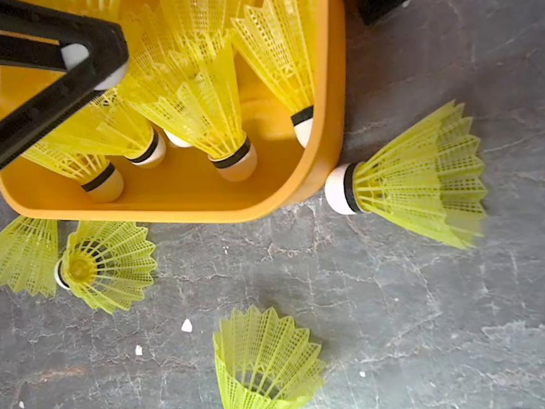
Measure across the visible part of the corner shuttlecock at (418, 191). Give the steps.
Physical span ≈ 5.2 cm
Edge pixels: (389, 142), (449, 245)
Span in pixels = √((449 - 389)² + (245 - 142)²) = 119 px
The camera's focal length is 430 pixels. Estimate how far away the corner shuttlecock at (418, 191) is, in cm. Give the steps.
Depth = focal length × physical span / span in pixels = 430 × 5.2 / 119 = 18.8 cm
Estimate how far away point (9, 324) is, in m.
0.378
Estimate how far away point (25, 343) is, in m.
0.367
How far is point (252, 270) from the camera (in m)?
0.278
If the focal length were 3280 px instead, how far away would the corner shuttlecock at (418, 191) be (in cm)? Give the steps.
Depth = focal length × physical span / span in pixels = 3280 × 5.2 / 119 = 143.3 cm
